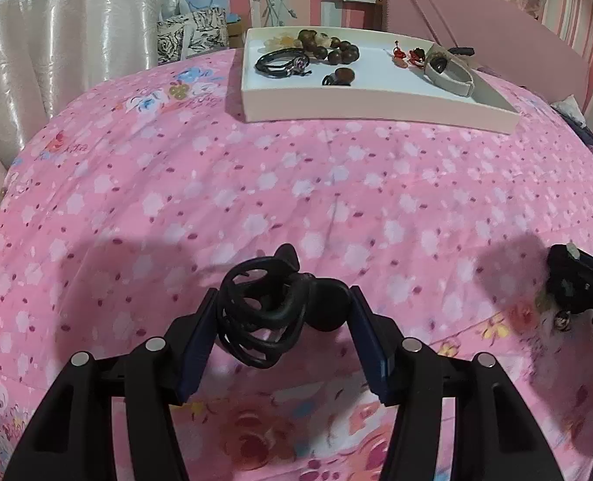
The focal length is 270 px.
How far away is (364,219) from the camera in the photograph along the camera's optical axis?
0.544ft

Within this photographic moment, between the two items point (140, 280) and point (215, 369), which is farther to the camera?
point (140, 280)

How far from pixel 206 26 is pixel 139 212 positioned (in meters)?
0.666

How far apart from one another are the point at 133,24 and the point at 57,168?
41.8cm

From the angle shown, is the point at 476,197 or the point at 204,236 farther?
the point at 476,197

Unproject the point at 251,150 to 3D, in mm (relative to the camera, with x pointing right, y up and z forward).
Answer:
(-35, 70, 199)

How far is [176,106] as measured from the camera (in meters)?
0.232

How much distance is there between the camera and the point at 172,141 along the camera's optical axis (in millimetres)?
204

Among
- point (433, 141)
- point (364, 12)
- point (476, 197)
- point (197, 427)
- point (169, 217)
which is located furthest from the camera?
point (364, 12)

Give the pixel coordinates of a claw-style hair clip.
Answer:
(267, 311)

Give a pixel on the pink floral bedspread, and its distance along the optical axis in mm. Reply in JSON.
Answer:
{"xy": [283, 193], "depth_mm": 176}

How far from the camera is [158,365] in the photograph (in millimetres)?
65

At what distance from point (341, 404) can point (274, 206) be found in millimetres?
121

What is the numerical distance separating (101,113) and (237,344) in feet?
1.031

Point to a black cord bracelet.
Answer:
(283, 62)

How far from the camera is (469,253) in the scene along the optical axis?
0.153 m

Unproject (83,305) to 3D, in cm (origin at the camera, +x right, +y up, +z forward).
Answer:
(-12.6, -4.2, 12.1)

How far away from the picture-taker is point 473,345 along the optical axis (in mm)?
120

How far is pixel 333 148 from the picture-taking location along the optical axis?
204 millimetres

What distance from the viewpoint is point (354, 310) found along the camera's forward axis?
102 millimetres
